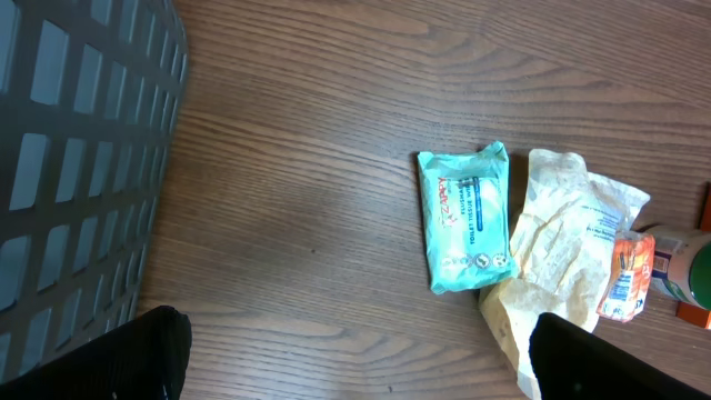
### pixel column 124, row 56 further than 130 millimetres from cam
Yes

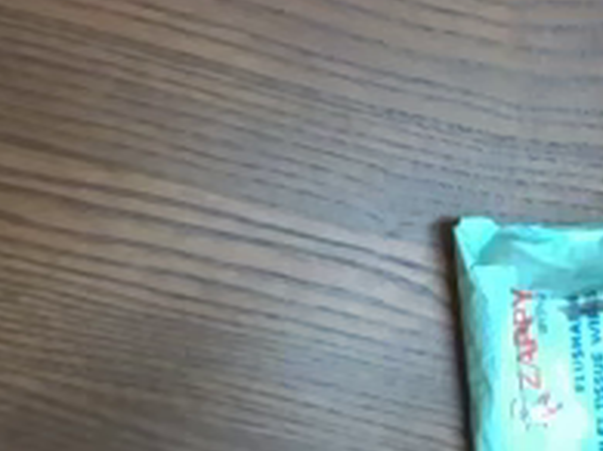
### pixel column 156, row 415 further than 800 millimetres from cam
No

